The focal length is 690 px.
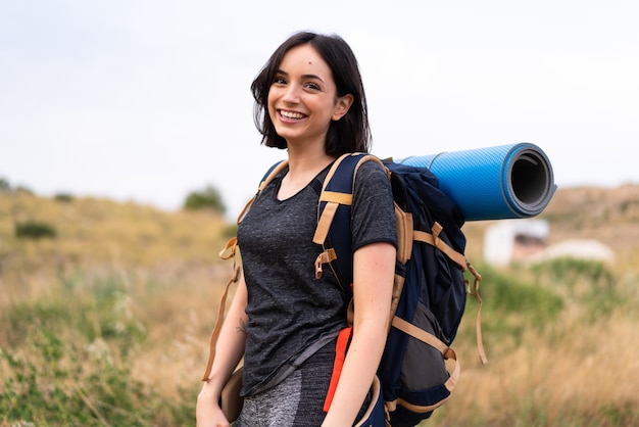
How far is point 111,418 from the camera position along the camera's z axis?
4.15 m

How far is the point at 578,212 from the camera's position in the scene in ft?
162

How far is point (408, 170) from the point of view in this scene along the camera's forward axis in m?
2.20

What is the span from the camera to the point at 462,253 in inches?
87.1

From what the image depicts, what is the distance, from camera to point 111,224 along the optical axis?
34281 mm

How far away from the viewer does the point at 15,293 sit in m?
8.64

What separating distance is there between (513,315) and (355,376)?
736 centimetres

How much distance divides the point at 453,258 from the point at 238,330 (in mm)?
816

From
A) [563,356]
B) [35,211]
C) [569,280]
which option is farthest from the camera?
[35,211]

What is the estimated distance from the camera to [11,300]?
8.21m

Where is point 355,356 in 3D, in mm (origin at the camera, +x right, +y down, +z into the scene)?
(101, 398, 1935)

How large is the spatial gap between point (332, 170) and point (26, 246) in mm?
26206

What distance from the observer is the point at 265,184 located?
240cm

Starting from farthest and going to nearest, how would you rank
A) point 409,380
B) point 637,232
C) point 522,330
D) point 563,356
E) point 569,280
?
point 637,232 > point 569,280 > point 522,330 > point 563,356 > point 409,380

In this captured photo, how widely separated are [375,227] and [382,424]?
1.91 ft

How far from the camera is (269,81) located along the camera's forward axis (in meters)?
2.27

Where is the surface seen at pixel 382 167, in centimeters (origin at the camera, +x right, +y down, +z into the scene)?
(19, -14, 207)

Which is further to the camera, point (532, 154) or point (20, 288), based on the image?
point (20, 288)

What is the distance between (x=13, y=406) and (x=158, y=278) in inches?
322

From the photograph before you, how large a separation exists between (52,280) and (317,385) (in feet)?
30.8

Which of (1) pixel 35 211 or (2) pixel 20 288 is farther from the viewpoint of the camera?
(1) pixel 35 211

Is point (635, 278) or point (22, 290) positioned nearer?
point (22, 290)

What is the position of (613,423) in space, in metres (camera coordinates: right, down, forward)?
(1.90, 1.36, 4.48)
